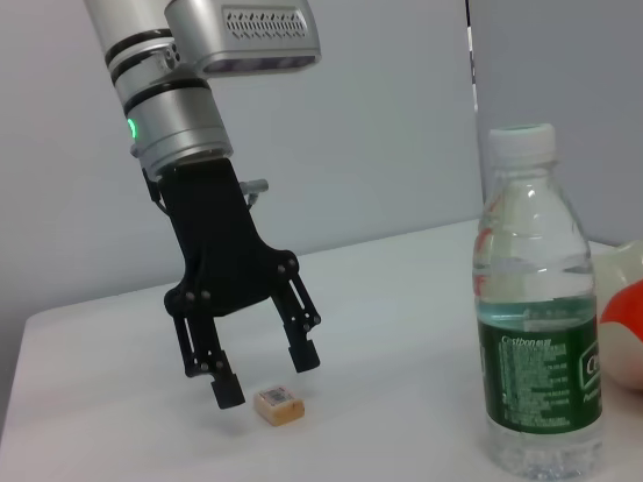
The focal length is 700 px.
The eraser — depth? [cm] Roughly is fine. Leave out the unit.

45

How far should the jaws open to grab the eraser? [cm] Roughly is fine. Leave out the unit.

3

